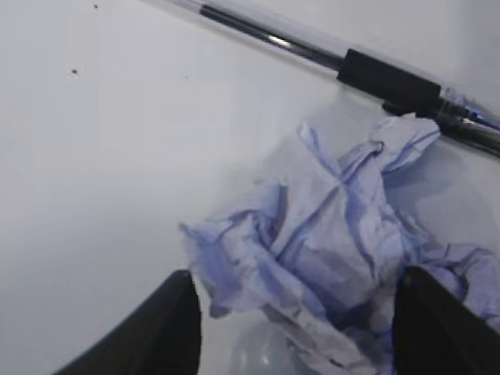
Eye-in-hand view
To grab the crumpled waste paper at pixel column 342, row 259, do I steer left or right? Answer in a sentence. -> Aligning the TCP with the crumpled waste paper at pixel column 342, row 259 requires a shift to the right.
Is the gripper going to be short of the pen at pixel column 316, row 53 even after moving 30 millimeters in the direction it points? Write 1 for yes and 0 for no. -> 1
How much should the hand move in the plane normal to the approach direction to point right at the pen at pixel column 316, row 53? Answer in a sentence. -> Move the gripper 9 millimeters to the right and 44 millimeters up.
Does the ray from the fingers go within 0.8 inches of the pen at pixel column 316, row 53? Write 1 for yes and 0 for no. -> 0
